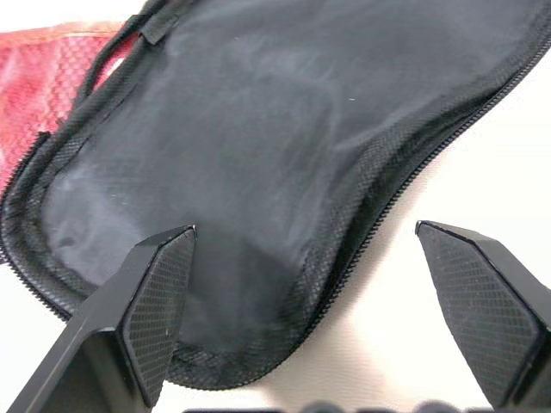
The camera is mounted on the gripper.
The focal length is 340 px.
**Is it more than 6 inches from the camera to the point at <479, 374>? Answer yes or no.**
No

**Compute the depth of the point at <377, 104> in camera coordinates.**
Around 0.131 metres.

